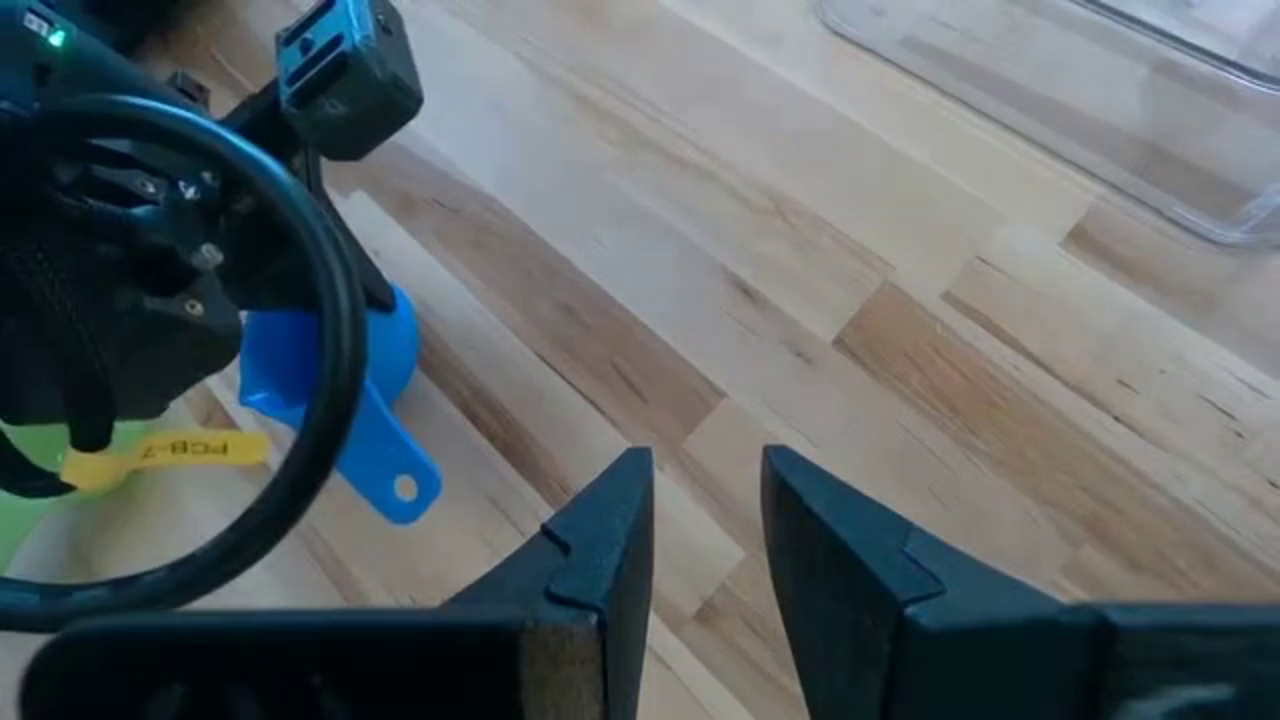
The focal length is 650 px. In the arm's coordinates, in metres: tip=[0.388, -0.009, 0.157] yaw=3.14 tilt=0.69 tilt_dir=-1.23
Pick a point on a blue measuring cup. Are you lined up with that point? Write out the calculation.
Blue measuring cup: pixel (277, 373)
Where the gripper would land if lowered straight down: (788, 516)
Offset right in the image ≈ -0.210 m
Offset up in the image ≈ 0.061 m
Image right, in the arm's axes = (cos(yaw), sin(yaw)) = (cos(3.14), sin(3.14)) = (-1.000, 0.002)
Image up, in the arm's axes = (-sin(yaw), cos(yaw)) = (-0.002, -1.000)
Move = offset right × image right + offset up × image up = -0.210 × (-1.000, 0.002) + 0.061 × (-0.002, -1.000) = (0.210, -0.061) m
Goal = tip + move = (0.388, -0.009) + (0.210, -0.061) = (0.598, -0.070) m
Length of the move = √(0.210² + (-0.061)²) = 0.219 m
Lined up (within 0.02 m)? 0.219 ≥ 0.02, so no
